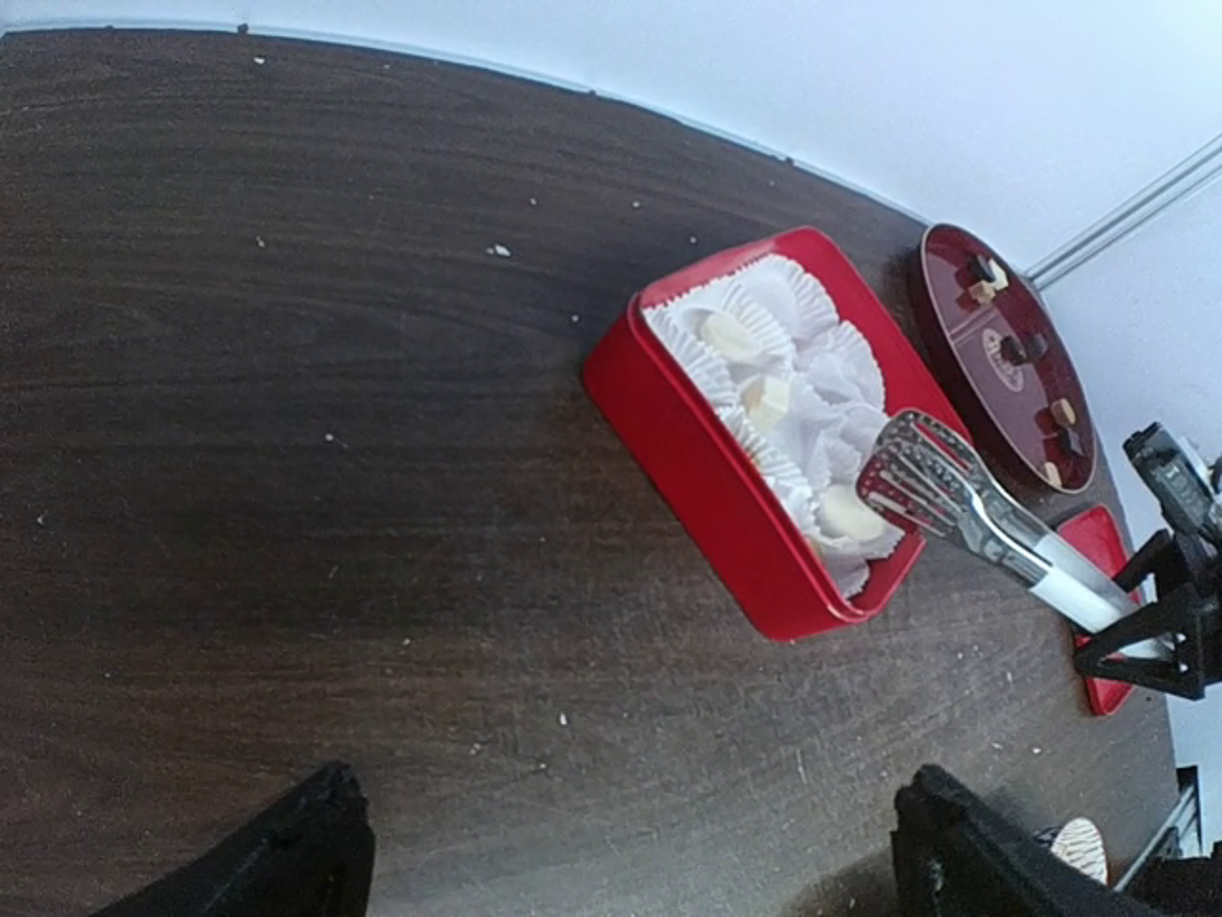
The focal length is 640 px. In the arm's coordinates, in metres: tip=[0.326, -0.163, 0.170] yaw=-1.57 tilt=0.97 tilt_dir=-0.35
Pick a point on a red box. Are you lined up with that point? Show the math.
Red box: at (707, 478)
Spot straight below the gripper: (444, 780)
Gap right in the image ~ 0.097 m
Gap up in the image ~ 0.133 m
Image right, in the arm's axes = (cos(yaw), sin(yaw)) = (cos(-1.57), sin(-1.57)) = (0.001, -1.000)
Image up, in the arm's axes = (-sin(yaw), cos(yaw)) = (1.000, 0.001)
Move = gap right * image right + gap up * image up = 0.097 * (0.001, -1.000) + 0.133 * (1.000, 0.001) = (0.133, -0.097) m
New position = tip + move = (0.326, -0.163) + (0.133, -0.097) = (0.459, -0.260) m
Length of the move = sqrt(0.133**2 + (-0.097)**2) = 0.165 m
Lined up (within 0.02 m)? 0.165 >= 0.02, so no
